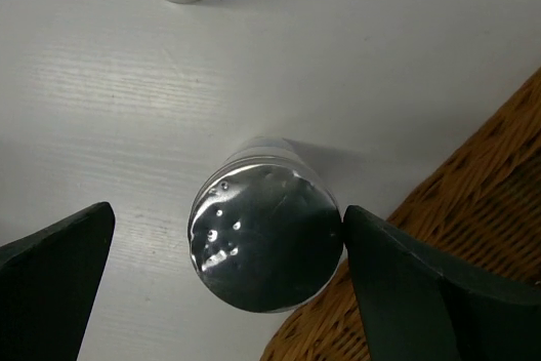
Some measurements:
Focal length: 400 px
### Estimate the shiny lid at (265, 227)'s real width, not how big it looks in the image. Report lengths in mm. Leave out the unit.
53

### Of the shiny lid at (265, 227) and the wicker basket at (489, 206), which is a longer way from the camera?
wicker basket

